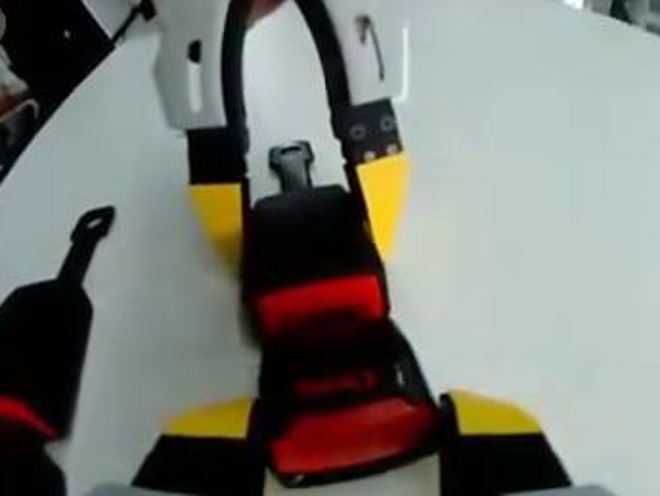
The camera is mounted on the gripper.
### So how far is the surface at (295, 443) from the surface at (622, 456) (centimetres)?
10.8 cm

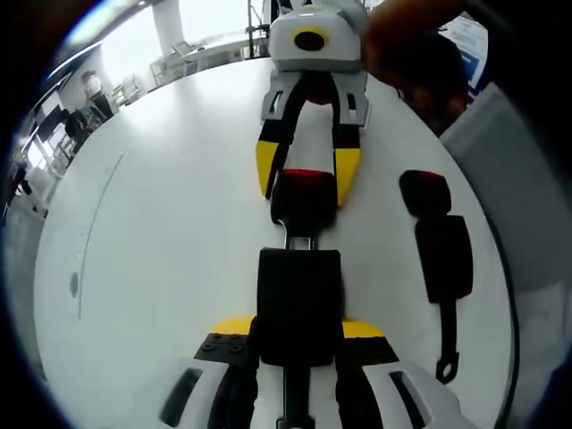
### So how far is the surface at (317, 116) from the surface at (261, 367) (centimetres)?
29.1 cm

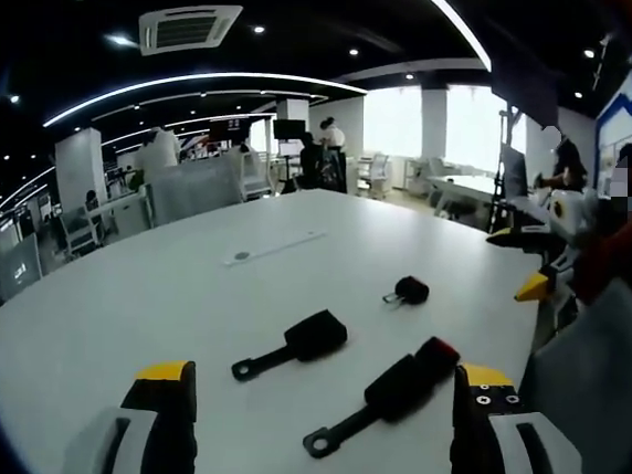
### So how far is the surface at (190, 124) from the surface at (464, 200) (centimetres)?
694.4 cm

